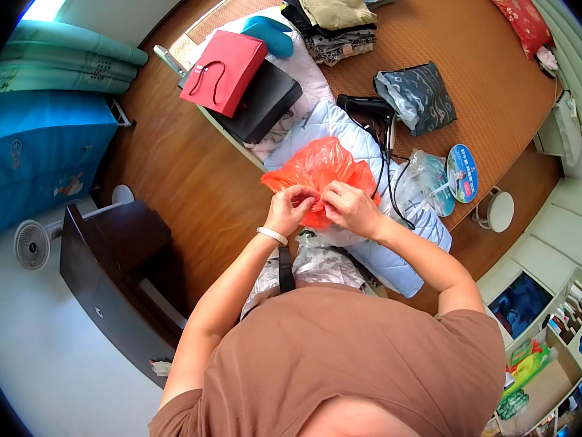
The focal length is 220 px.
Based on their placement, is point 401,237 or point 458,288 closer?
point 458,288

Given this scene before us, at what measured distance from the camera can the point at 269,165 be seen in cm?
67.3

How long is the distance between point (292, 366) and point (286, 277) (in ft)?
0.888

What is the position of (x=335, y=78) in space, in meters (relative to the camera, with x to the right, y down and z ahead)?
(0.154, -0.496, 0.662)

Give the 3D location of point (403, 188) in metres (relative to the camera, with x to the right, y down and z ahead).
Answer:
(0.337, -0.092, 0.606)

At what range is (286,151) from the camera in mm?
641

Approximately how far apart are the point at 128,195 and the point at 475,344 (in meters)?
1.985

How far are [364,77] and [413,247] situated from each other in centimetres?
63.4

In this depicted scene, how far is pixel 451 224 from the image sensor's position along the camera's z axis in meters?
0.755

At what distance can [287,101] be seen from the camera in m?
0.551

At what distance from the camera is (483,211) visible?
100.8 cm

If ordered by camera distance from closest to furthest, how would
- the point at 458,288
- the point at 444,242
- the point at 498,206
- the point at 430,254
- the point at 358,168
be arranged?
the point at 458,288, the point at 430,254, the point at 358,168, the point at 444,242, the point at 498,206

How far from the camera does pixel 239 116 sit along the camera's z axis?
54.0 centimetres

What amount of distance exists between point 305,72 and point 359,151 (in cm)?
33.4

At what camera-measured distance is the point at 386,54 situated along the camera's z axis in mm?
606

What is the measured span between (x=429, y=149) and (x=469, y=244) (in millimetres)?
773

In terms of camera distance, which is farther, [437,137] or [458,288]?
[437,137]

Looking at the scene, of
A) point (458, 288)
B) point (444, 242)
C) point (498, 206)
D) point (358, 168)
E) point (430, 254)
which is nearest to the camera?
point (458, 288)

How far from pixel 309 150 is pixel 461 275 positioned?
457 millimetres

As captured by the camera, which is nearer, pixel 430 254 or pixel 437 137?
pixel 430 254

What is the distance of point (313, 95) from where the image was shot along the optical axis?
65.9 centimetres

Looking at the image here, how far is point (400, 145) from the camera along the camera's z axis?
71.1cm

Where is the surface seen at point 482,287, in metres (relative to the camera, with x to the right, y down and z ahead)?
(1.365, 0.498, 1.087)
